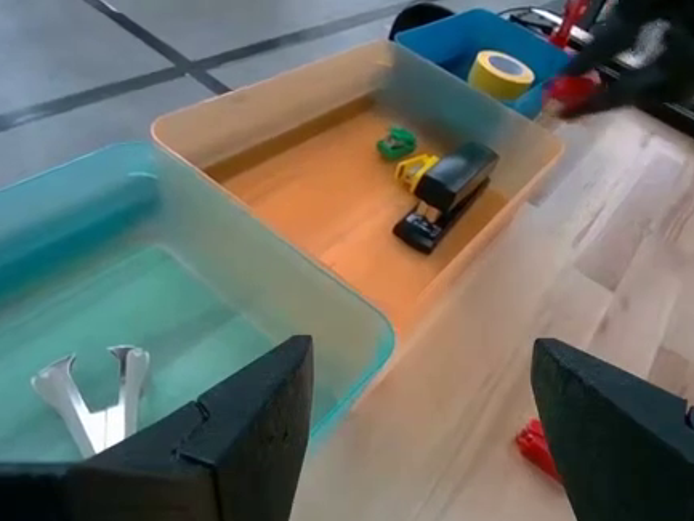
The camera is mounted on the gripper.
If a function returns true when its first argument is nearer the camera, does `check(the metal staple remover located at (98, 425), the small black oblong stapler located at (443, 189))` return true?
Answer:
Yes
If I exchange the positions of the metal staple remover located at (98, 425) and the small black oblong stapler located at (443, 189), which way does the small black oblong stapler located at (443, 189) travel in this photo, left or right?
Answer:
Left
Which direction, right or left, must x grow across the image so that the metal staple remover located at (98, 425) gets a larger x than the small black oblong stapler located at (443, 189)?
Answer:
Left
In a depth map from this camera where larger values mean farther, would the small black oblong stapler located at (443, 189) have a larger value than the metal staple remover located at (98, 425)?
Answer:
Yes
